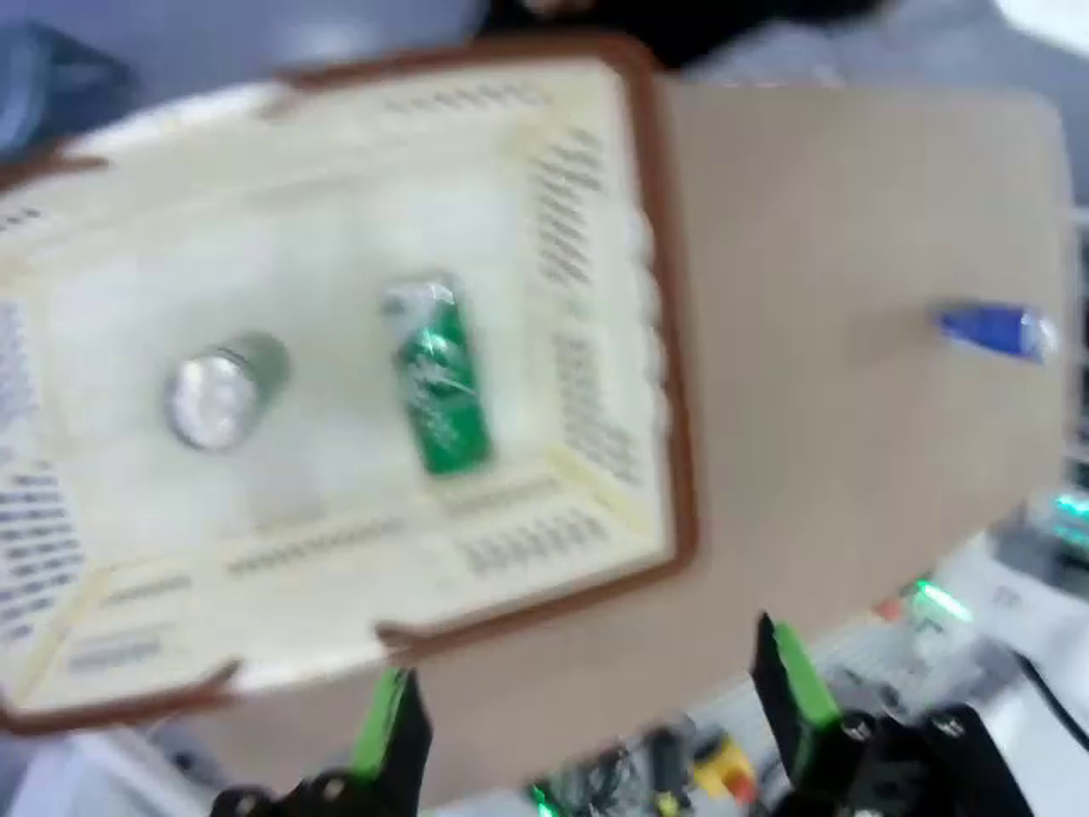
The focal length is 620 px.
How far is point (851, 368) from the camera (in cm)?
60.2
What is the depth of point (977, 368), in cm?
69.4
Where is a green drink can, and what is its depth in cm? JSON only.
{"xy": [421, 307], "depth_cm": 39.7}
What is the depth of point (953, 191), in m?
0.61
